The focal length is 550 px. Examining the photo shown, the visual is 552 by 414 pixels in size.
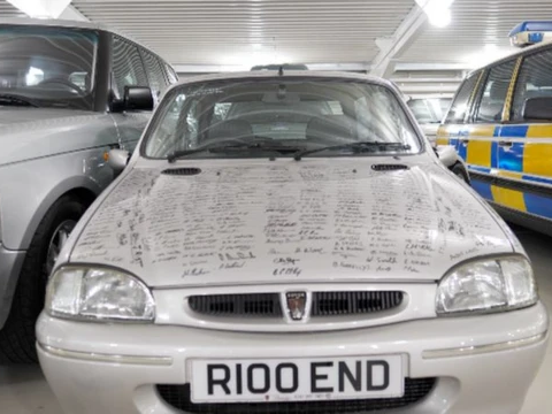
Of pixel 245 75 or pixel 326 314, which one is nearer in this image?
pixel 326 314

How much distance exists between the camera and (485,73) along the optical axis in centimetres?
443

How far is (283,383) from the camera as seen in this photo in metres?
1.31

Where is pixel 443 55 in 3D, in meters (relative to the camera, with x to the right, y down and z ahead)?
(4.62, -4.18, 15.11)

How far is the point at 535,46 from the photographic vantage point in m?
3.59

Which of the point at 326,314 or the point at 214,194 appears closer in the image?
the point at 326,314

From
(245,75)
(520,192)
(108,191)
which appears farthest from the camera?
(520,192)

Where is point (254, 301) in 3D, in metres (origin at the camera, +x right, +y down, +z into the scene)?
(-0.05, 0.24, 1.38)

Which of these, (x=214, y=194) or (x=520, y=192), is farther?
(x=520, y=192)

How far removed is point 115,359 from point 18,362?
117 centimetres

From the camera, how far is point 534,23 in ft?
13.6

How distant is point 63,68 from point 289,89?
1215 mm

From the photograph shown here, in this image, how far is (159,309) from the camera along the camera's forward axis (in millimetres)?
1378

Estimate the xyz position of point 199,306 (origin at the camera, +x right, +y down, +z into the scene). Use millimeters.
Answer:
(-194, 252, 1391)

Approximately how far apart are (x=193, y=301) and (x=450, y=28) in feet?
39.8

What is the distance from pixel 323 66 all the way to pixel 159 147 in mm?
13403

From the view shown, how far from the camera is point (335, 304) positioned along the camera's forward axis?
139 centimetres

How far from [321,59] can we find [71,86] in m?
12.7

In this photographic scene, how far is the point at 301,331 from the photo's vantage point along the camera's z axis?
52.9 inches

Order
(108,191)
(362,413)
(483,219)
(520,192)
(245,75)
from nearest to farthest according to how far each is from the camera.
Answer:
(362,413) → (483,219) → (108,191) → (245,75) → (520,192)

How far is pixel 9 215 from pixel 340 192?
3.80 feet

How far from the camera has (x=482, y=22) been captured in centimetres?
1145

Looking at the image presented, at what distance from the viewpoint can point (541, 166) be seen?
3281mm
